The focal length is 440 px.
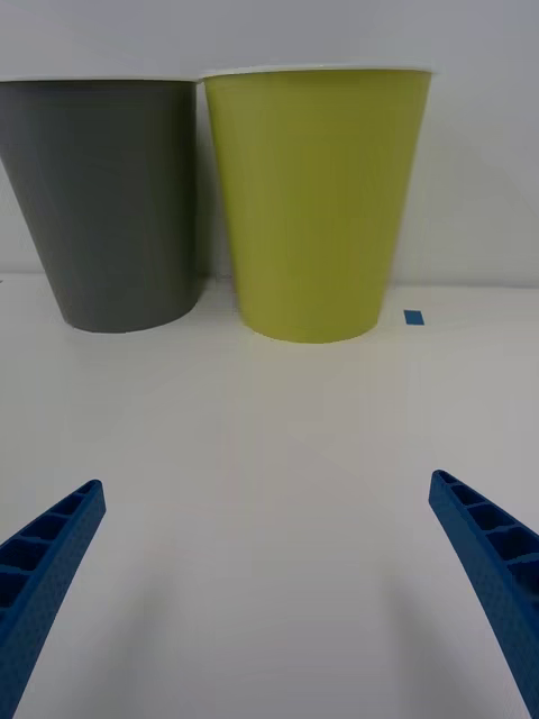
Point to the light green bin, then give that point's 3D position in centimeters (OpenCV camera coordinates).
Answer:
(316, 203), at (3.9, -12.8, 35.9)

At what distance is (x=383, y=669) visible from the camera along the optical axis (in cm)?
18.5

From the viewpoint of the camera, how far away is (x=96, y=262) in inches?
16.47

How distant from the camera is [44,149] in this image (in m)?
0.359

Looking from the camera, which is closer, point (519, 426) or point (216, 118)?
point (519, 426)

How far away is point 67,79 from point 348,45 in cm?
28.6

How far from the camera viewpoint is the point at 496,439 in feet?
1.012

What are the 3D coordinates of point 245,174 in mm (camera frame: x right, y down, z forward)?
(-19, -155, 367)

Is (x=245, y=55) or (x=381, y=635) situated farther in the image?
(x=245, y=55)

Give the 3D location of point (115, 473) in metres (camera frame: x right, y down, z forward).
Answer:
(-0.100, 0.074, 0.286)

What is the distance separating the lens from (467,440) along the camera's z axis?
308 mm

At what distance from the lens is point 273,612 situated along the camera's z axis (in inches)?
8.14

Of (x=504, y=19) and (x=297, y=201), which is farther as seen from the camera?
(x=504, y=19)

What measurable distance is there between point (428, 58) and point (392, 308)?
0.847 ft

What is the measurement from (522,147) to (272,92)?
0.327 meters

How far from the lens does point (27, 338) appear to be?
454 mm

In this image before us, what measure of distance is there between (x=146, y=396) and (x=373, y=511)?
202mm

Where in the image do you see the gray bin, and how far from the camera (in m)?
[107, 203], 0.389 m

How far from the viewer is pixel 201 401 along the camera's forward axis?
1.164 feet
